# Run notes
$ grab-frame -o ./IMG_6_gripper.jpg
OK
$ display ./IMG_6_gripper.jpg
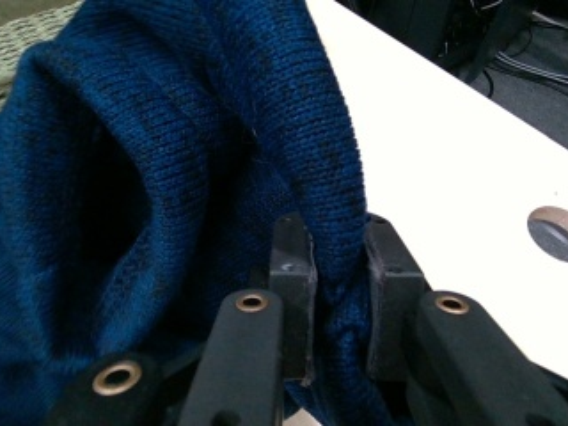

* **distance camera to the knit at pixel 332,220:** 8 cm
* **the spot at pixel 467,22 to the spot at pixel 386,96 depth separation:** 96 cm
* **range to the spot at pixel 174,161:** 9 cm
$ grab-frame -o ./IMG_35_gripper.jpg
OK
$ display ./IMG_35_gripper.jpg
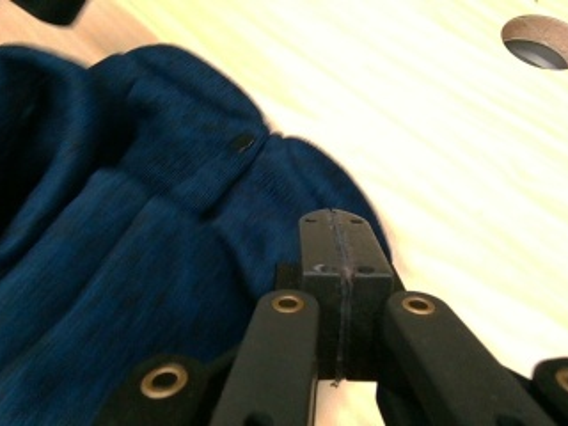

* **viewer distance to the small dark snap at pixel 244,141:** 17 cm
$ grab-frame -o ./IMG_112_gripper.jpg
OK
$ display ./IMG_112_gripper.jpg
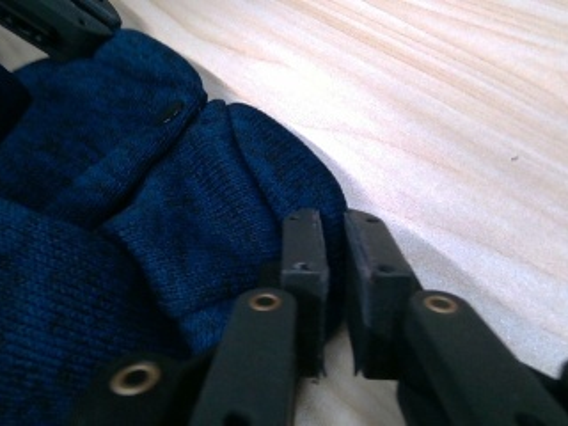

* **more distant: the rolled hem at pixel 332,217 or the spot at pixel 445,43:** the spot at pixel 445,43
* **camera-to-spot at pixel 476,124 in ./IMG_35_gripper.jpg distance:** 20 cm
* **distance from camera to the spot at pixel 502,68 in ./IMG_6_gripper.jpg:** 153 cm
